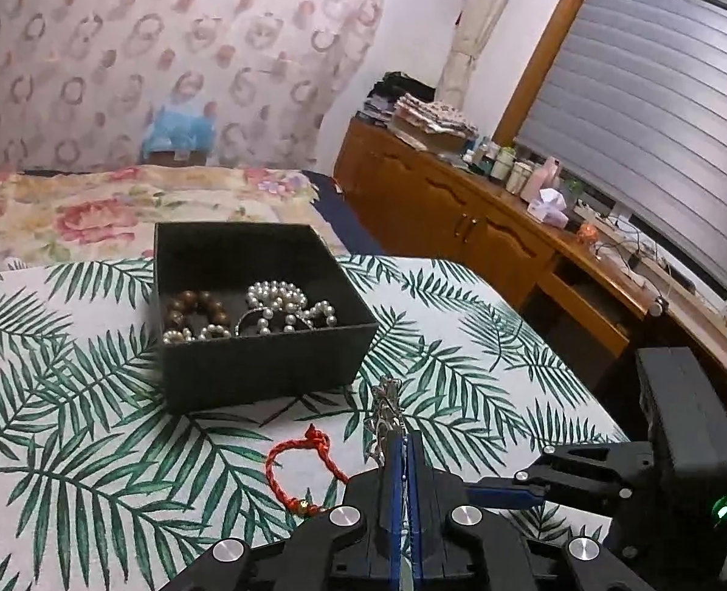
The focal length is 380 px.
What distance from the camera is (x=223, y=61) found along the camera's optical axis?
5.163ft

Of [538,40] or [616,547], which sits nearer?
[616,547]

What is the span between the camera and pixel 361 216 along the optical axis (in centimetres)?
208.7

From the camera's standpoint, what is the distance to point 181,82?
152.8 centimetres

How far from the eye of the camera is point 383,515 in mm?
76

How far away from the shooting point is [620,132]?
1.305 m

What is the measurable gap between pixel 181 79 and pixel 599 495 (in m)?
2.132

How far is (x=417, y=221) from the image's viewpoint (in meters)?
1.712

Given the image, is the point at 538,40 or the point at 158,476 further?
the point at 538,40

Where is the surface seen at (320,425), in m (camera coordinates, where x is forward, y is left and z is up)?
(0.219, 0.028, -0.079)

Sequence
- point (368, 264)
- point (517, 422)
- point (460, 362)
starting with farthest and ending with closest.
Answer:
point (368, 264) > point (460, 362) > point (517, 422)

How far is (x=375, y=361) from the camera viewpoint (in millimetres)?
286

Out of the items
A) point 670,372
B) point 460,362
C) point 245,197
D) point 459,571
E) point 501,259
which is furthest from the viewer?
point 501,259

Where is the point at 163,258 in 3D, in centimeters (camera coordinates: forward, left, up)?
(25.0, 14.9, 3.2)

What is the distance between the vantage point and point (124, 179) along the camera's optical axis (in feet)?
3.409

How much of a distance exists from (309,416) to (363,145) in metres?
2.052

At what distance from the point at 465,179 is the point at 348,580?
1579 millimetres

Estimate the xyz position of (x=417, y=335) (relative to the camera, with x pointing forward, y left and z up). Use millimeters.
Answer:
(332, -49, -35)

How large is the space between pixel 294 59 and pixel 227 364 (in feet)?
6.716

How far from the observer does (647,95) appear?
115.7cm

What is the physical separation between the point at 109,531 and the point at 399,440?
150 millimetres

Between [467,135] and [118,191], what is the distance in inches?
61.27

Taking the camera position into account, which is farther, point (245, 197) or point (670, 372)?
point (245, 197)
